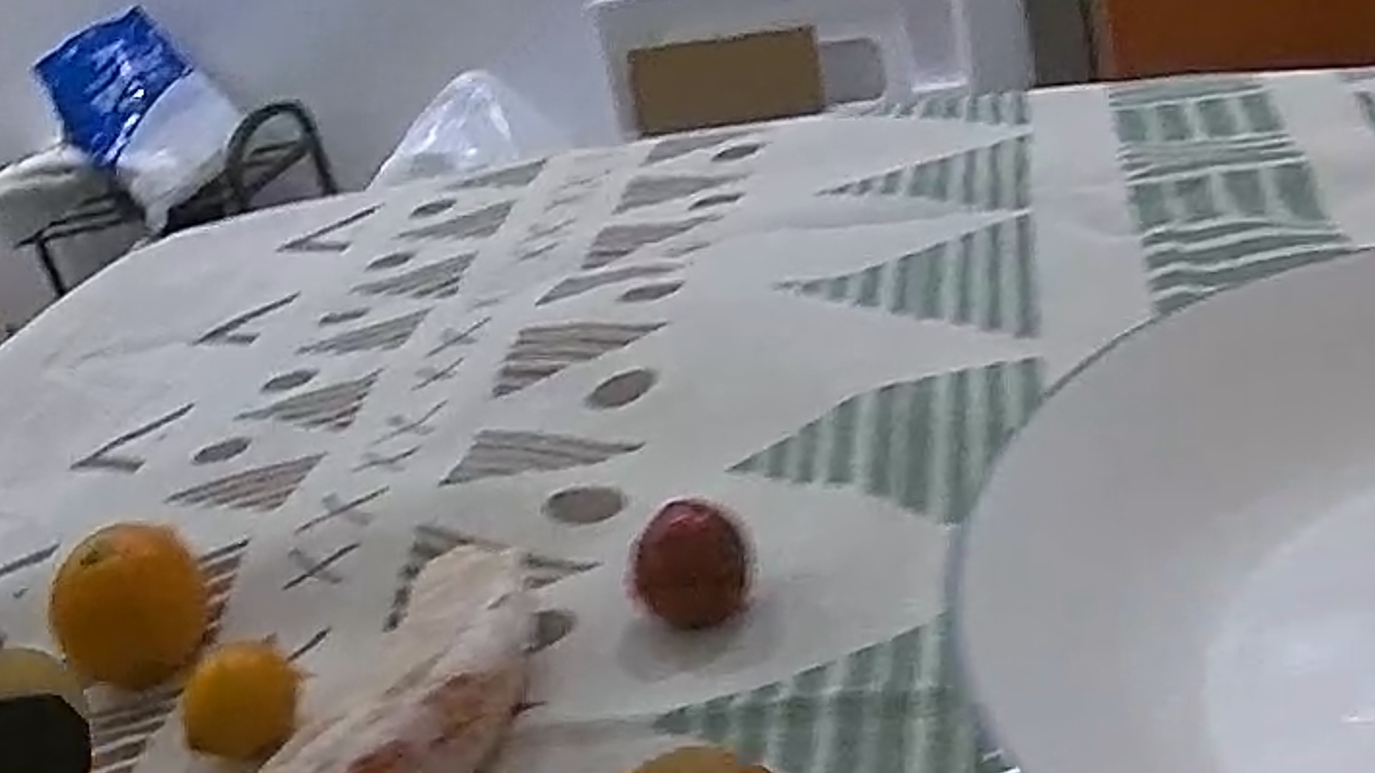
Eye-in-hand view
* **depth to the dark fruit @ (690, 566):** 285 millimeters
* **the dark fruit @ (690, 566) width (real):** 24 millimeters
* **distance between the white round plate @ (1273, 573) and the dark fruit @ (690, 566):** 112 millimeters
